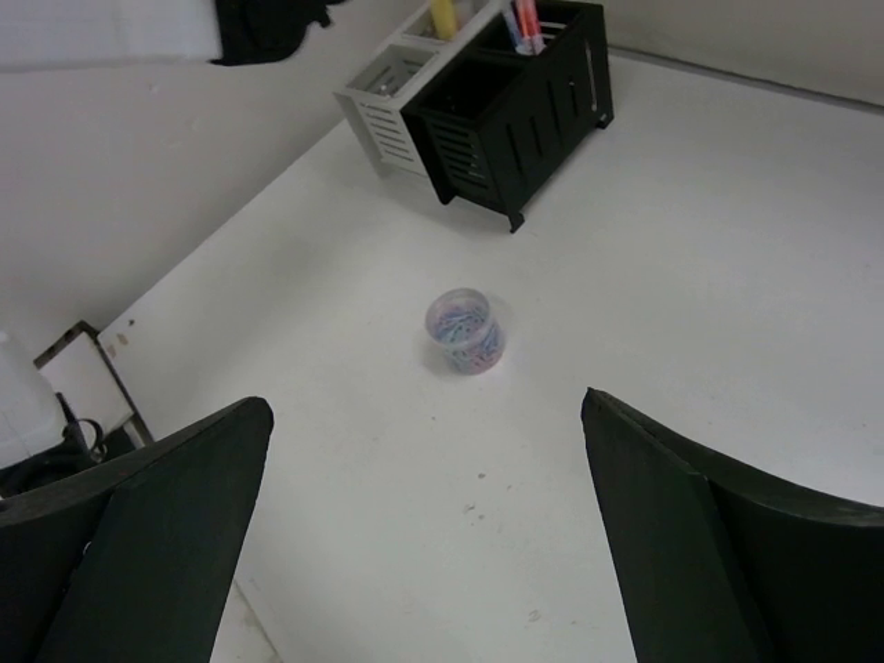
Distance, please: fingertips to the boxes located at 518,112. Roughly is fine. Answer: 41cm
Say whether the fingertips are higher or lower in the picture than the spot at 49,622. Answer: higher
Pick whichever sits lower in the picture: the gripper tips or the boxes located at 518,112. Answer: the gripper tips
